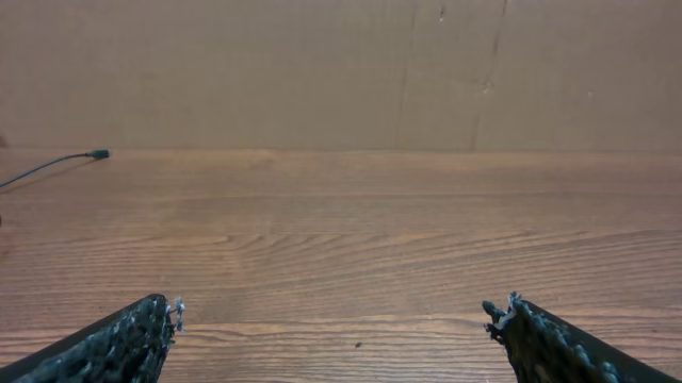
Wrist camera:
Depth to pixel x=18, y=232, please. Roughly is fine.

Its depth is about 39 cm.

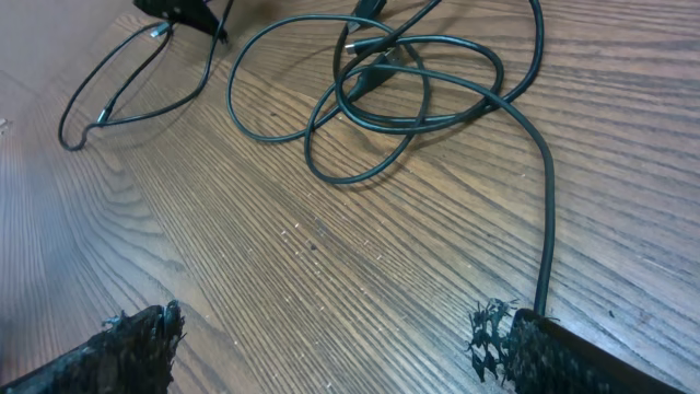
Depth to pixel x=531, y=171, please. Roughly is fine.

Its depth is about 18 cm.

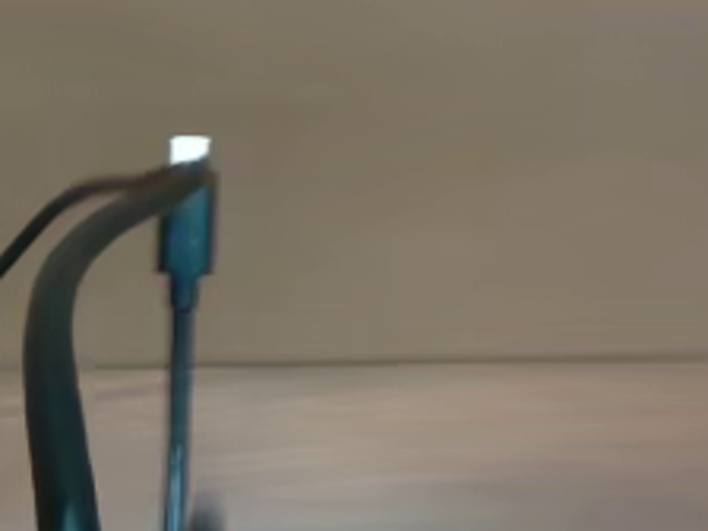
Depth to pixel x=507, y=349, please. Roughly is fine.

Its depth is about 65 cm.

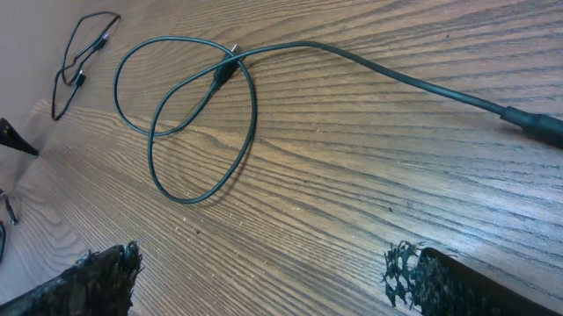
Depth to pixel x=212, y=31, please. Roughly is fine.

Its depth is about 33 cm.

